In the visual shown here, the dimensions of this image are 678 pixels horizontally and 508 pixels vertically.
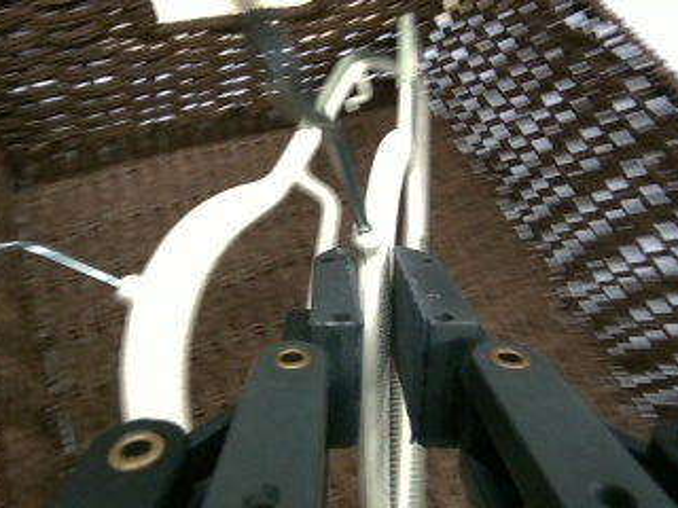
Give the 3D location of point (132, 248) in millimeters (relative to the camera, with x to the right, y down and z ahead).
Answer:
(-102, -3, 226)

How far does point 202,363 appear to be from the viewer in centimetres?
20.5

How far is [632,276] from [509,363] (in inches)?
7.10

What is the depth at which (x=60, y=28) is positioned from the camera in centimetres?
19.4

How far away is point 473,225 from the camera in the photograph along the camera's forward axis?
268 mm

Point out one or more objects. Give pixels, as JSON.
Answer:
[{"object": "white hanger", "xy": [204, 244]}]

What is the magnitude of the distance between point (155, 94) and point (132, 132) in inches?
1.10

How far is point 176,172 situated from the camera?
252 millimetres

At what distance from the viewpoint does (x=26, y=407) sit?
0.17m

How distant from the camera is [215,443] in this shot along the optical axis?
2.51 inches

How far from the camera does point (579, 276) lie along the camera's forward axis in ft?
0.79

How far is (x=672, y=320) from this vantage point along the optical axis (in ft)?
0.66

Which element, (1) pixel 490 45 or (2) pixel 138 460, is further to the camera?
(1) pixel 490 45

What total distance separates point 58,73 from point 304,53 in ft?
0.42

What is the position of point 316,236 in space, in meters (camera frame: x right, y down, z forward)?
(-0.012, -0.010, 0.247)

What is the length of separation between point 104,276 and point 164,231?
3.7cm

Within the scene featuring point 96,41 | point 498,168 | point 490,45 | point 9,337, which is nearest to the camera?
point 9,337

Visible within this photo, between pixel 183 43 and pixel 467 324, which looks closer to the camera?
pixel 467 324
